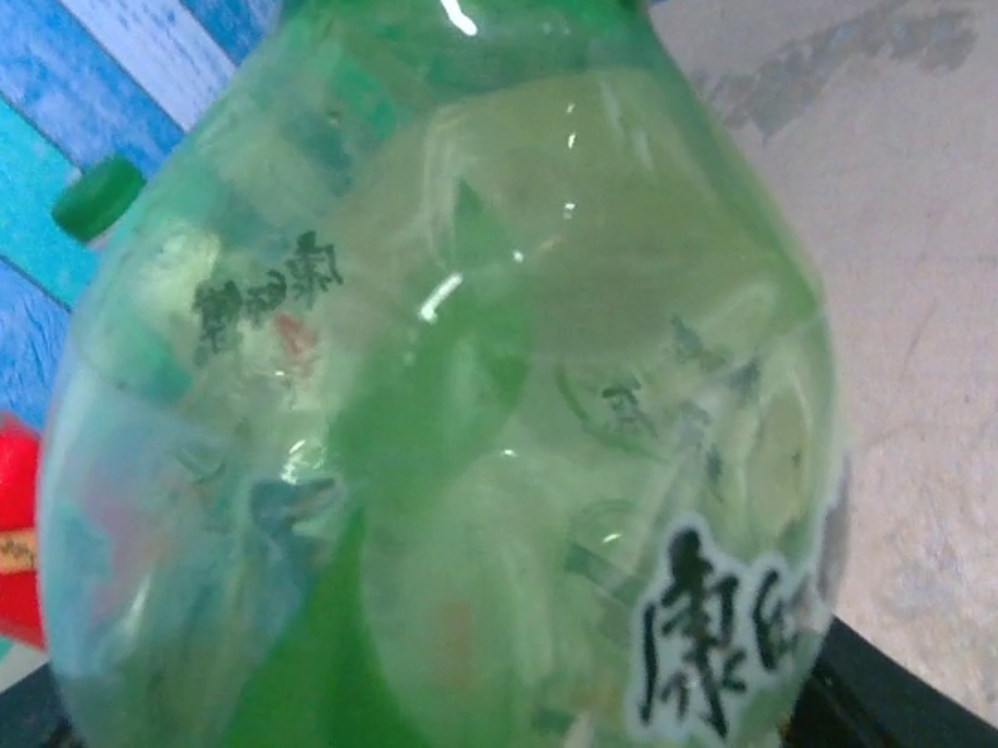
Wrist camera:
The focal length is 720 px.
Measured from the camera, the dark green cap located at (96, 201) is 0.300 m away.
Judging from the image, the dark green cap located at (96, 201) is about 0.040 m long.
